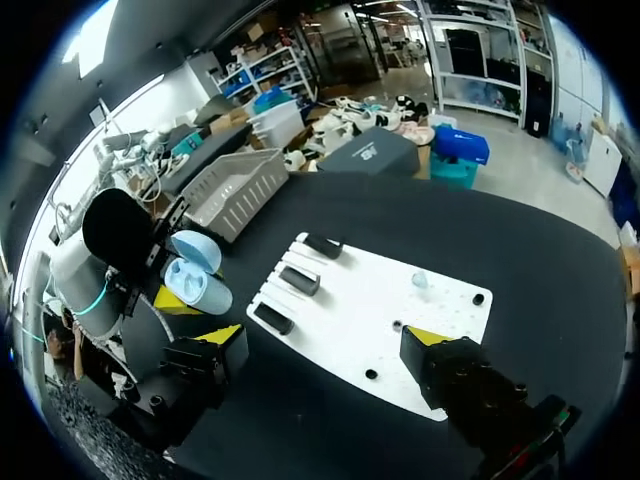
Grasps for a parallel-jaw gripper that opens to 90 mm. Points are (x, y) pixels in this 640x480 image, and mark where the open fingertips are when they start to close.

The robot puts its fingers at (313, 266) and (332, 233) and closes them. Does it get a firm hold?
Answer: Yes

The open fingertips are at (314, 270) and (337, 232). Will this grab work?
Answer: Yes

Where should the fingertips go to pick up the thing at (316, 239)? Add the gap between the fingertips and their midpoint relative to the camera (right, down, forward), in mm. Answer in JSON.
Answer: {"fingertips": [[317, 261], [333, 239]], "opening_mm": 41, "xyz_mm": [2, -1, 300]}

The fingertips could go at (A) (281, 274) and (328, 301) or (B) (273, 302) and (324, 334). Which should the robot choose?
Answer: A

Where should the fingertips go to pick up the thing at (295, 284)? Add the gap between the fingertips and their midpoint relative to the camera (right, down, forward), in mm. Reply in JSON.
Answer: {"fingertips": [[295, 298], [312, 272]], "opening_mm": 43, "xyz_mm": [-27, 46, 278]}

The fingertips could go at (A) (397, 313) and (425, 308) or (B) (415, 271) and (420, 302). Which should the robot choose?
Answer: B

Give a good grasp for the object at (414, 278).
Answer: [[402, 284], [434, 288]]

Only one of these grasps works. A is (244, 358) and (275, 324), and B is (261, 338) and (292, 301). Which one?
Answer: B

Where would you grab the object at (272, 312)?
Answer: [[269, 334], [287, 307]]

